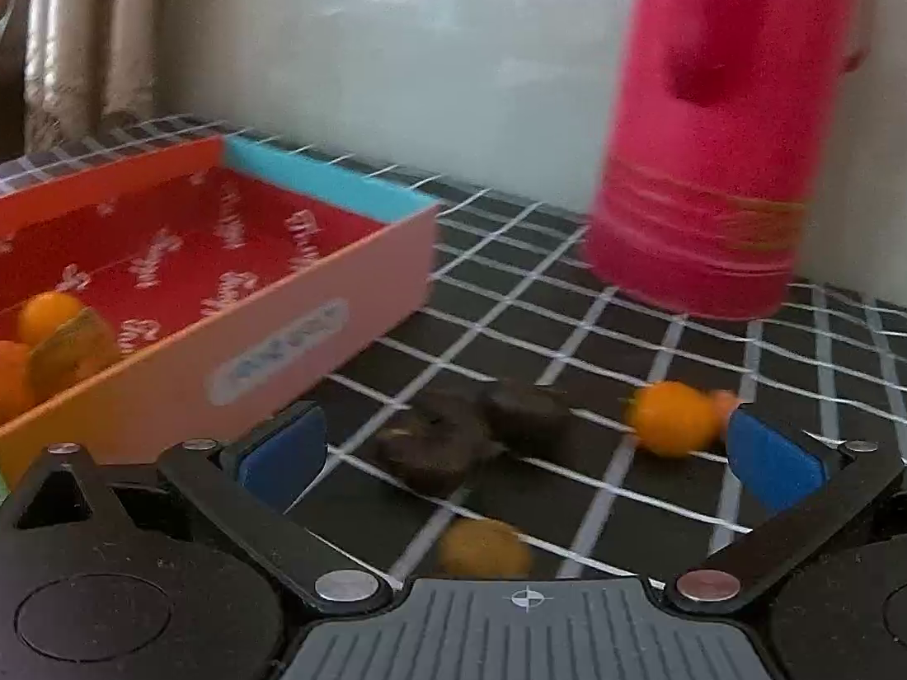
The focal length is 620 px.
Turning the picture 90 degrees anticlockwise into portrait, which half would hold the box at [242, 268], the top or bottom?
Bottom
Is the box at [242, 268] less or more of a hazard to an arm working on the right side of the view than to one on the left?
Less
